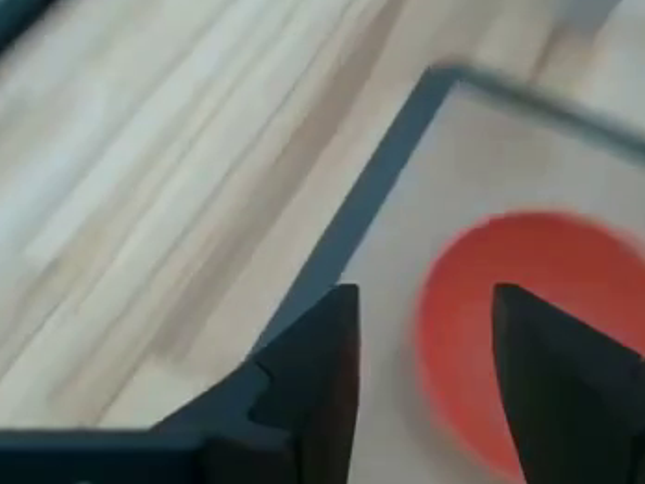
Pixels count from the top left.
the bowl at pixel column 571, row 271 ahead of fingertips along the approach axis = 23.8 centimeters
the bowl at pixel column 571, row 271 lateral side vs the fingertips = right
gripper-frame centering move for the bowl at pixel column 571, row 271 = right: 11.0 centimeters, down: 10.5 centimeters
